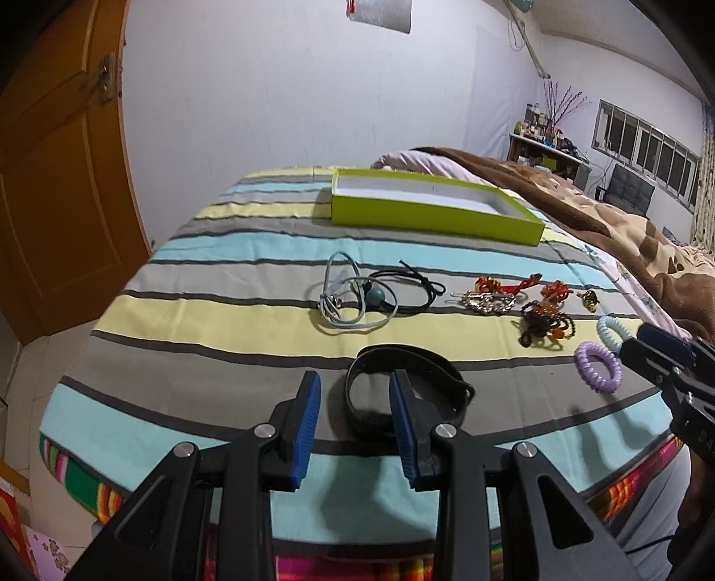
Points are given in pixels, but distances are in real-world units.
Please compute the straight-line distance between point (532, 269) and point (406, 351).

21.4 centimeters

Give me the range from the camera to point (423, 230).

29.6 centimeters

How far is point (173, 279) from me, looking through this camera?

20.7 centimeters

